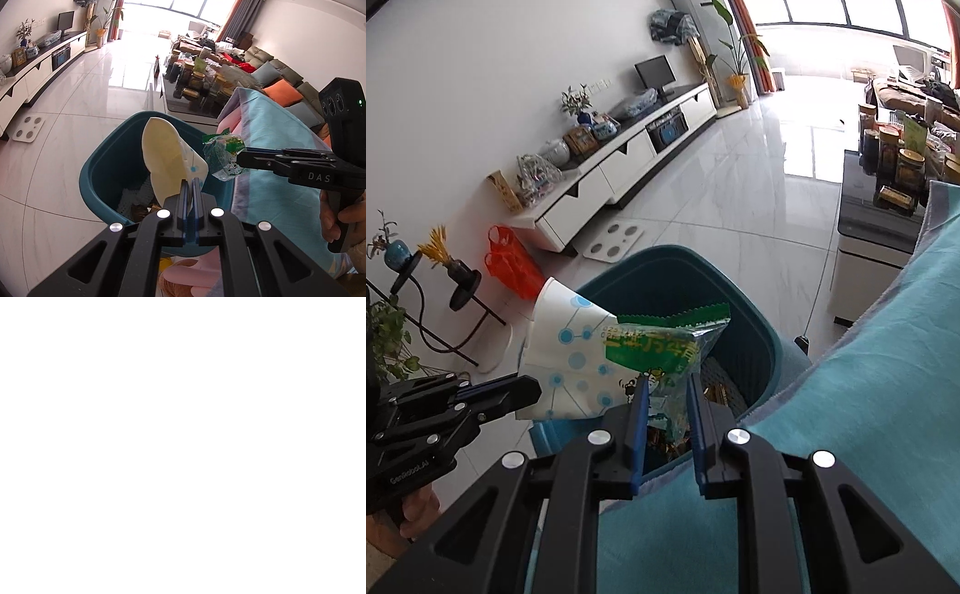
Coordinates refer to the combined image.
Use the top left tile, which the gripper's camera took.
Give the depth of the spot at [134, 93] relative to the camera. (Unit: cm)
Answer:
144.0 cm.
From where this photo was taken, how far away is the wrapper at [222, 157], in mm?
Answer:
173 mm.
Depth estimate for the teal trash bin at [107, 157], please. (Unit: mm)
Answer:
187 mm.
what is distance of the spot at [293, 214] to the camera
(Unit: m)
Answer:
0.140 m.
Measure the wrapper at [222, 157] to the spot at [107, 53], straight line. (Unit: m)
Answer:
2.694 m.
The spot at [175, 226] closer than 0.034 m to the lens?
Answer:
No.
